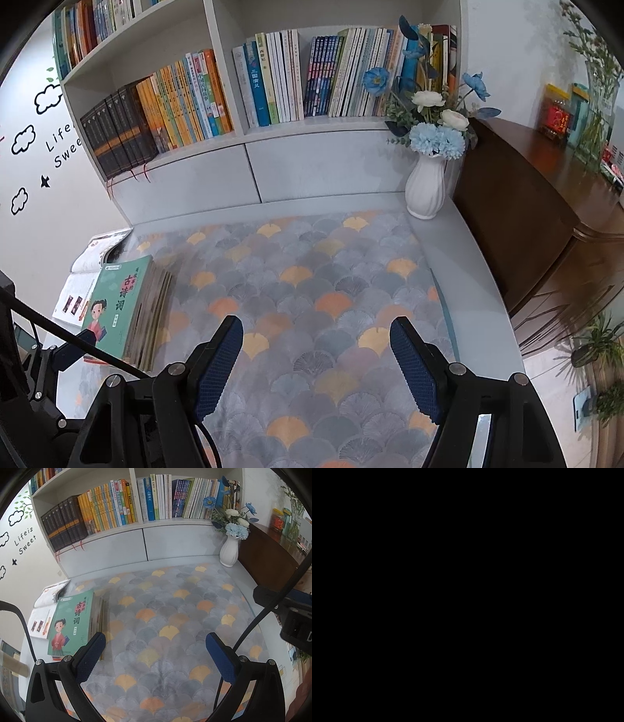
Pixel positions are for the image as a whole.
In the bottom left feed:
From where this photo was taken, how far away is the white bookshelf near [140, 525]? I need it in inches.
The camera is 16.8 in from the white bookshelf near [140, 525].
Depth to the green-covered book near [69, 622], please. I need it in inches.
Its depth is about 11.5 in.
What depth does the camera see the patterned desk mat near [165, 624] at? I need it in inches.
Close to 13.4 in.
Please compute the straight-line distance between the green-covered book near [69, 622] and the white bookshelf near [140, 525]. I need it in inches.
Best guess: 17.6 in.
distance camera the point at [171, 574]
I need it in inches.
It's about 18.8 in away.
